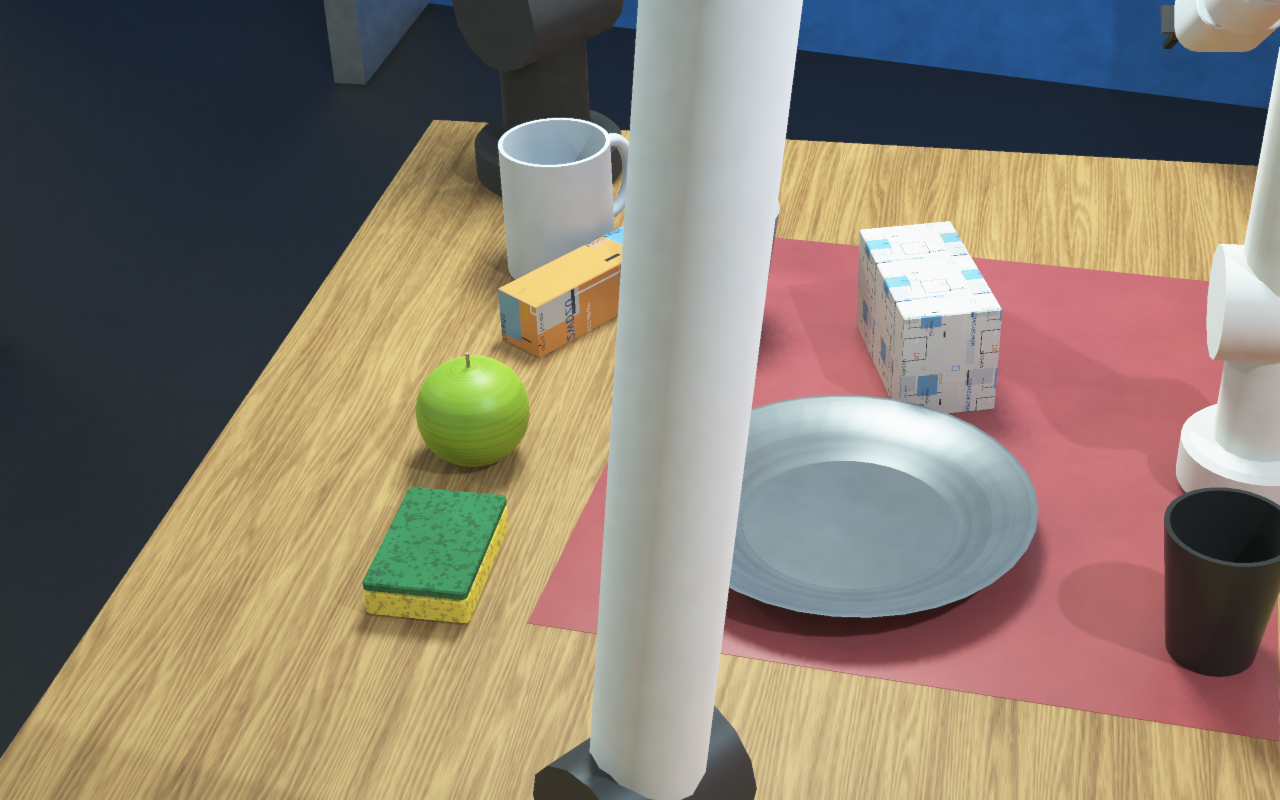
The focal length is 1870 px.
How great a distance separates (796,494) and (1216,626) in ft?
0.91

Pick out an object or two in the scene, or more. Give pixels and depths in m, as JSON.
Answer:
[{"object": "plate", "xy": [875, 507], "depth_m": 1.161}, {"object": "mug", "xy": [557, 194], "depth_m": 1.362}]

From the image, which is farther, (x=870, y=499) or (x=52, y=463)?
(x=52, y=463)

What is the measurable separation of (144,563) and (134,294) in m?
1.98

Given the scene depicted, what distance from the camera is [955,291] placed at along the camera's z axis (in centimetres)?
123.1

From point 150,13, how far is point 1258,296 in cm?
339.4

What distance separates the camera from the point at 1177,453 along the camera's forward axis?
1204 mm

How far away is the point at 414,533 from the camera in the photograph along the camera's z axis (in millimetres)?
1121

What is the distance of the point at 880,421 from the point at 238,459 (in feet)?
1.39

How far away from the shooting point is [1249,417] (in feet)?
3.68

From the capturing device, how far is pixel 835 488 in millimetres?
1179

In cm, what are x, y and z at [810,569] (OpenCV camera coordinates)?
(10.1, 10.1, 111.2)

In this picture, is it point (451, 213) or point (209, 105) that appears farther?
point (209, 105)

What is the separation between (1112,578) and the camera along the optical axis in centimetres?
110.2

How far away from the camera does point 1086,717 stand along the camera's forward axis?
3.299ft

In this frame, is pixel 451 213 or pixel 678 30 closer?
pixel 678 30

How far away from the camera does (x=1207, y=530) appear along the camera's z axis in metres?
1.04

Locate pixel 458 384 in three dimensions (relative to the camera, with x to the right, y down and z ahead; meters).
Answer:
(-0.115, -0.010, 1.182)
